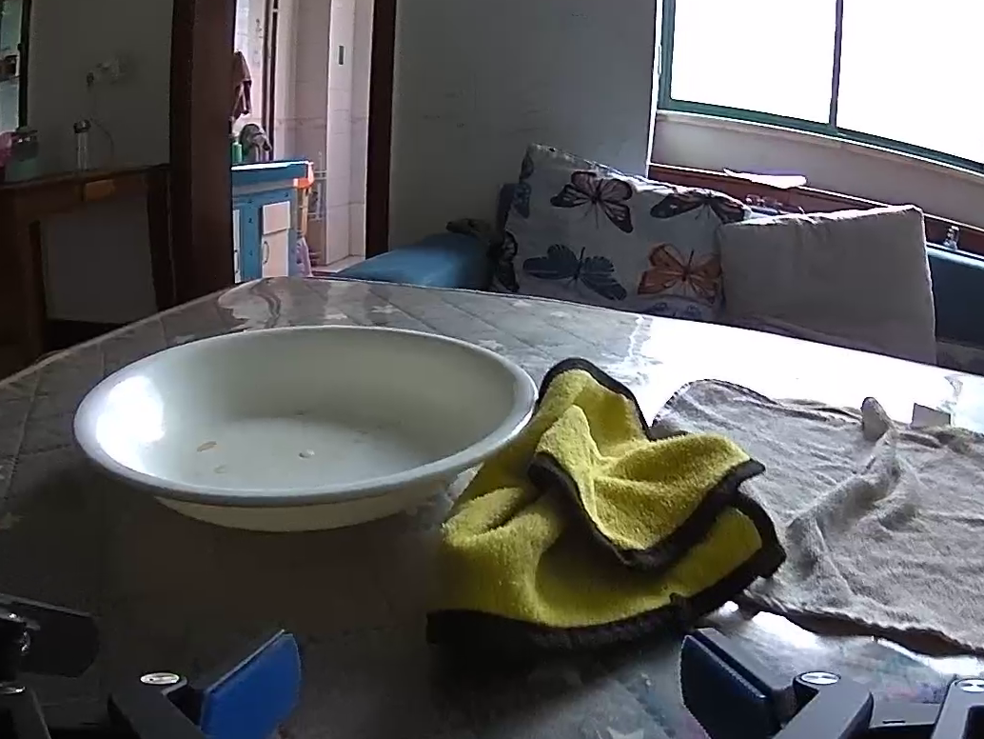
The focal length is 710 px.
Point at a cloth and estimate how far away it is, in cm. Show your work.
Position in the image: (594, 531)
Edge pixels: (472, 481), (710, 610)
Apparent size = √((710 - 472)² + (610 - 481)²) = 271 px
Real size ≈ 10.2 cm
Depth = focal length × real size / apparent size = 710 × 10.2 / 271 = 26.7 cm
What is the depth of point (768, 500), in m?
0.343
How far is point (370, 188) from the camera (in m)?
2.080
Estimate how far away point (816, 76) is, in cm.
219.4
